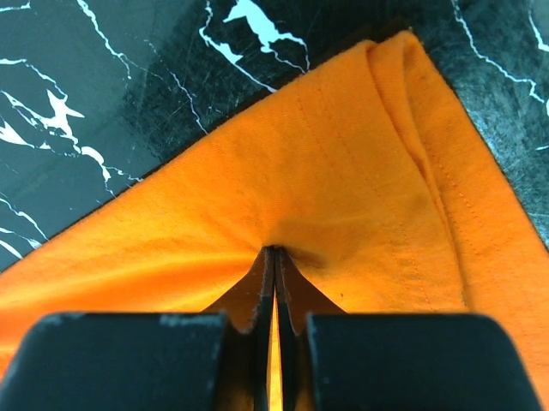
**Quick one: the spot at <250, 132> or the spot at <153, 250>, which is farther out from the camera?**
the spot at <153, 250>

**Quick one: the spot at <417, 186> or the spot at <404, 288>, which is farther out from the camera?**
the spot at <404, 288>

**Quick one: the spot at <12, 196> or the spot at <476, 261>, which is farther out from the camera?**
the spot at <12, 196>

